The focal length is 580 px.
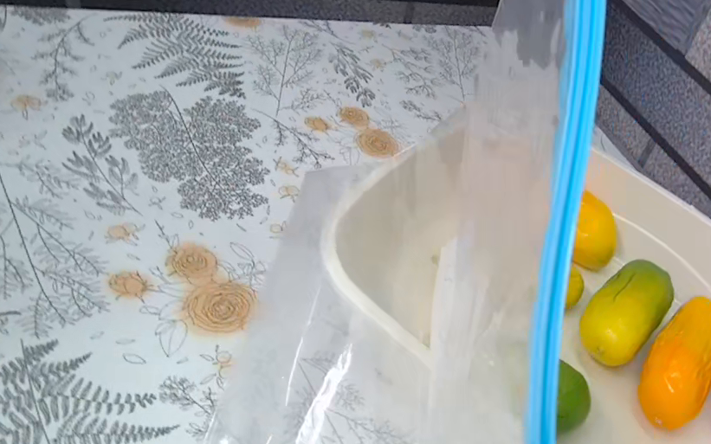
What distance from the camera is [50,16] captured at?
63.7 centimetres

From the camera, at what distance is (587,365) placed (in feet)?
1.380

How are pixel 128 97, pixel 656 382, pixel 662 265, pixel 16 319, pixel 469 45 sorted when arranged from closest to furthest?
1. pixel 656 382
2. pixel 16 319
3. pixel 662 265
4. pixel 128 97
5. pixel 469 45

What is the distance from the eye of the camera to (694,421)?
1.277 ft

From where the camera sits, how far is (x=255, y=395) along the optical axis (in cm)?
38.5

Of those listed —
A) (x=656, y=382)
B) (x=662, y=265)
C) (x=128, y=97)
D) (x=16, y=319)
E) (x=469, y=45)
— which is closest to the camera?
(x=656, y=382)

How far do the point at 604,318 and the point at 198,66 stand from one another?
0.435 meters

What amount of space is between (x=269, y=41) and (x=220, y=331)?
0.354m

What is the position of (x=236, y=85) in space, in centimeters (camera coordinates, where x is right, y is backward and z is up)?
(-9.9, -61.3, 11.6)

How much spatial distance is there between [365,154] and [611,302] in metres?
0.266

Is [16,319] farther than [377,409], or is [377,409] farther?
[16,319]

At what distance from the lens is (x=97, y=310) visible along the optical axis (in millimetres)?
420

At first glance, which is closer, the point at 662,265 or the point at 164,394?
the point at 164,394

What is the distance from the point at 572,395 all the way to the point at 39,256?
34.8cm

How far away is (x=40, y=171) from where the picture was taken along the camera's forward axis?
19.58 inches

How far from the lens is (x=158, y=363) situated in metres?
0.396

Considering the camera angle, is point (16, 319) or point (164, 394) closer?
point (164, 394)

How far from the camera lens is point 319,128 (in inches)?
23.17

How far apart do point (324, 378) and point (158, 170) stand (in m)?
0.215

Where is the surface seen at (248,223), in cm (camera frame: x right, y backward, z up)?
(-7.4, -48.9, -0.3)

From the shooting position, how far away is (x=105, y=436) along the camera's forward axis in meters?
0.361

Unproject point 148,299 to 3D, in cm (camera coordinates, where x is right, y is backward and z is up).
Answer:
(-12.4, -42.8, -4.9)

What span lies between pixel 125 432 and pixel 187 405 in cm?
3.1
